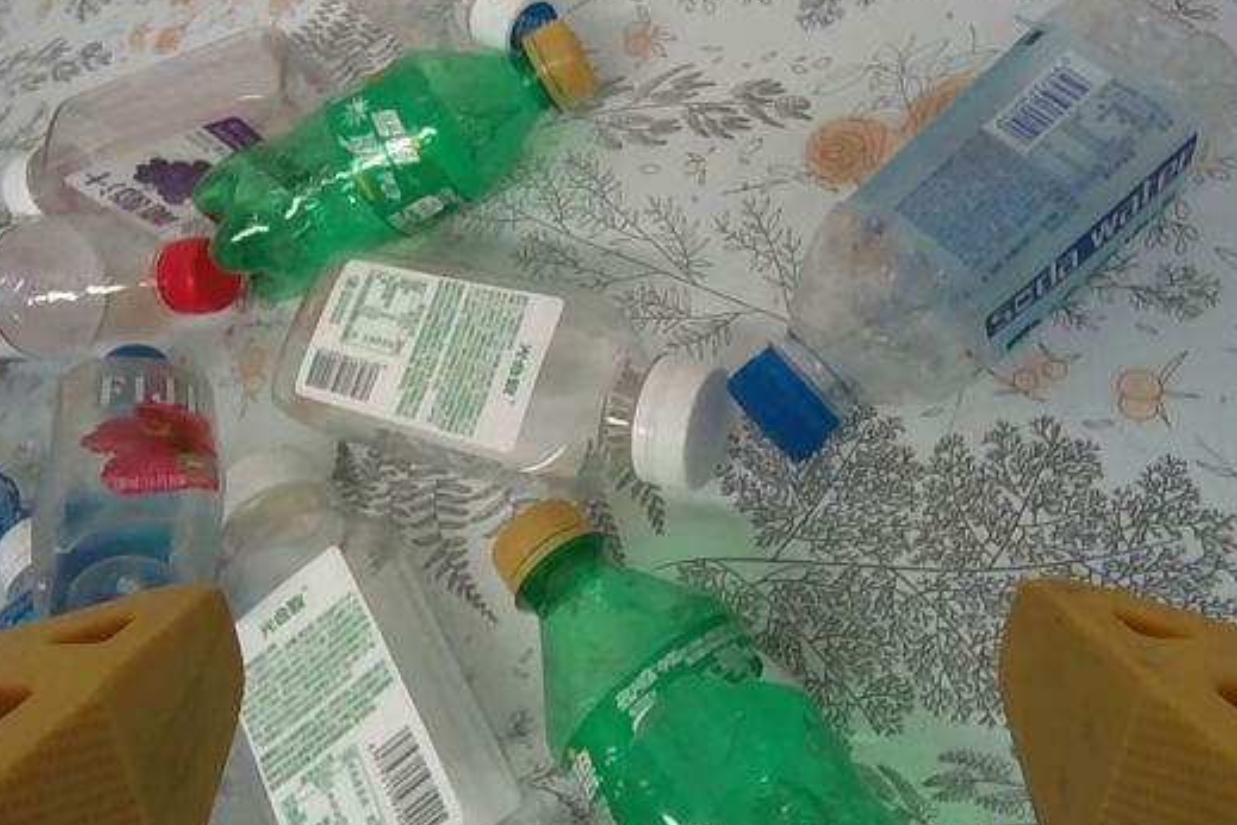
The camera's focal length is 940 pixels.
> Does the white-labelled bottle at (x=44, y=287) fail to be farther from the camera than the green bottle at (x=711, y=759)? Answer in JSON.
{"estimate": "no"}
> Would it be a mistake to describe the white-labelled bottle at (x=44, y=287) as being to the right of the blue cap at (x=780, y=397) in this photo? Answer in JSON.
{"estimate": "yes"}
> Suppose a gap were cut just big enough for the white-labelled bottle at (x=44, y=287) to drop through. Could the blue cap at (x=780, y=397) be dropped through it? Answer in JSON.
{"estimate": "yes"}
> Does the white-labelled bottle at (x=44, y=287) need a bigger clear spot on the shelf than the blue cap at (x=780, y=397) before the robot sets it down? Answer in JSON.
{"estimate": "yes"}
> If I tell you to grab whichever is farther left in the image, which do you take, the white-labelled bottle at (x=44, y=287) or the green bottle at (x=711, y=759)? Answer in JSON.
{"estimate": "the white-labelled bottle"}
